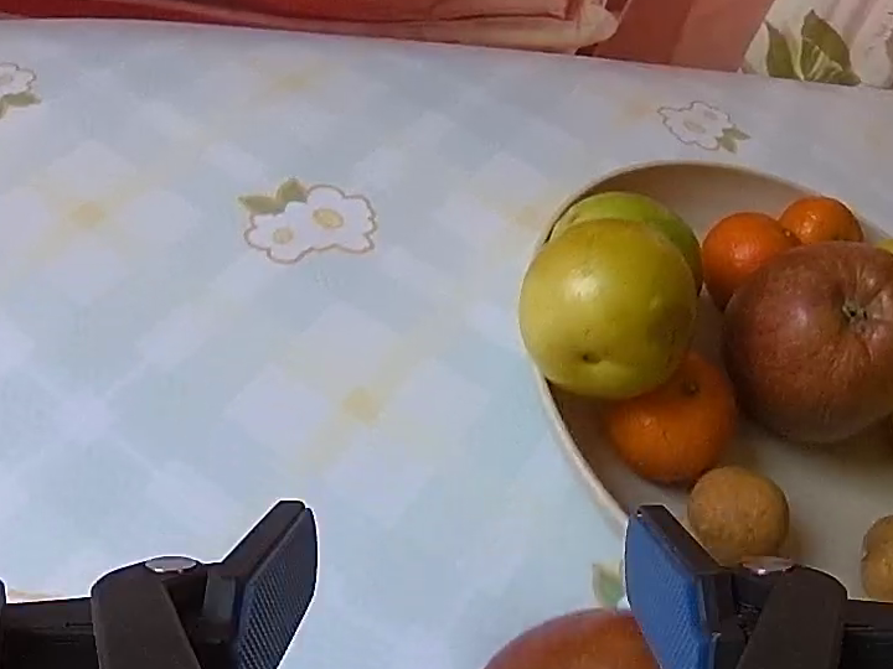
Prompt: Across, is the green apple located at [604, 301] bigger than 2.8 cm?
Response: Yes.

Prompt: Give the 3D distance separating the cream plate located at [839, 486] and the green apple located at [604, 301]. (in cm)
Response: 11.6

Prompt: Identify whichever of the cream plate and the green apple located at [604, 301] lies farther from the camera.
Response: cream plate

